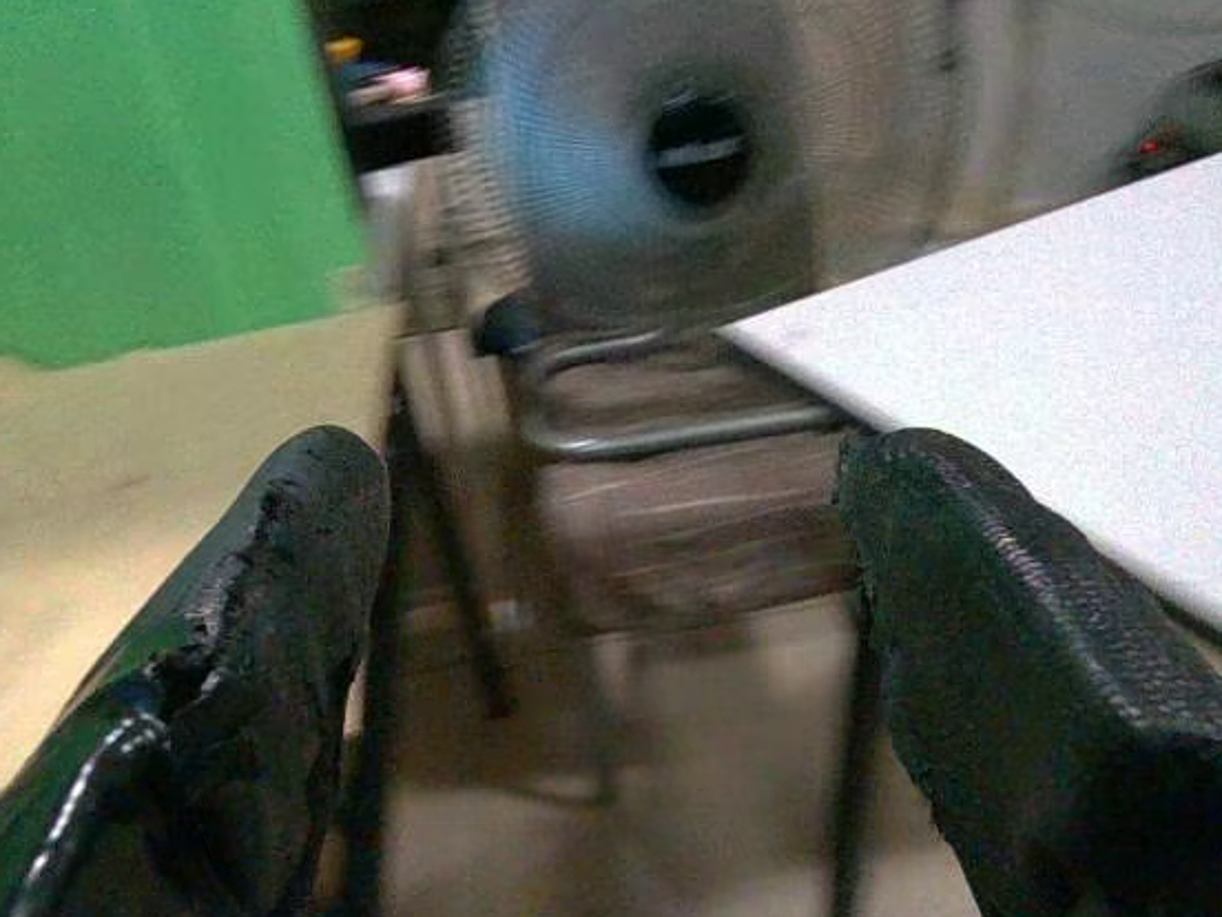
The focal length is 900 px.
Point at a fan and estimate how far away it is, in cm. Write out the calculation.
Pixel: (636, 193)
Opposite edges: (450, 100), (953, 100)
Apparent span = 953 - 450 = 503 px
Actual span: about 46.8 cm
Distance = focal length * actual span / apparent span = 900 * 46.8 / 503 = 83.7 cm
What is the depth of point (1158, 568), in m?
0.28
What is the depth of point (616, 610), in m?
0.80
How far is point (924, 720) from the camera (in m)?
0.08
